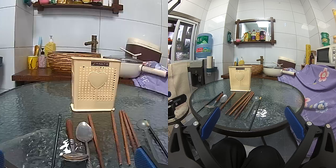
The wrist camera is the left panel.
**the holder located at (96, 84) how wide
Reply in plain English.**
Width-wise, the holder located at (96, 84) comes in at 5.3 inches.

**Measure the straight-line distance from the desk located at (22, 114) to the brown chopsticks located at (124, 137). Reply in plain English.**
The Euclidean distance from the desk located at (22, 114) to the brown chopsticks located at (124, 137) measures 11.3 inches.

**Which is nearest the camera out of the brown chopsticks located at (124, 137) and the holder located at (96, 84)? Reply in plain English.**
Of the brown chopsticks located at (124, 137) and the holder located at (96, 84), the lower depth value goes to the brown chopsticks.

